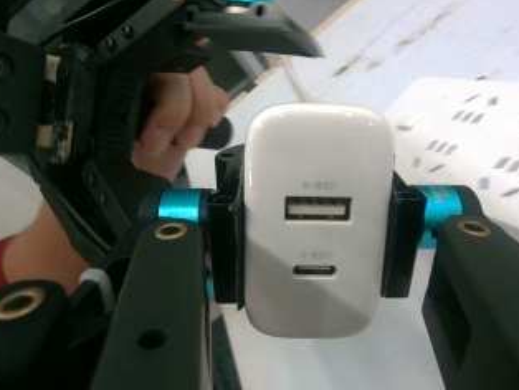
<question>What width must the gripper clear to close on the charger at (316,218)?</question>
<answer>Somewhere near 3.5 centimeters.</answer>
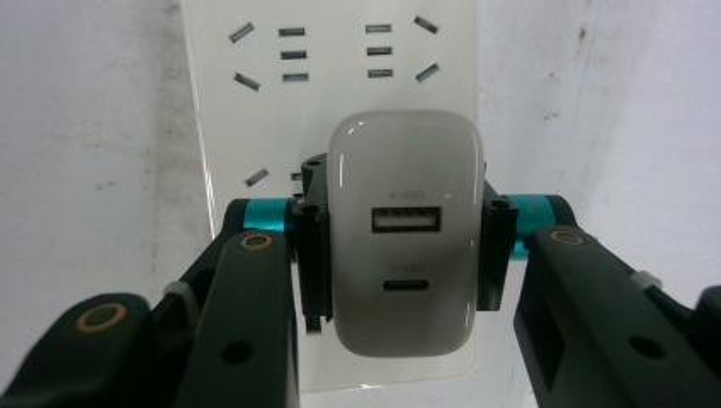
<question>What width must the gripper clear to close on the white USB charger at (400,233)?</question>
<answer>Somewhere near 3.5 centimeters.</answer>
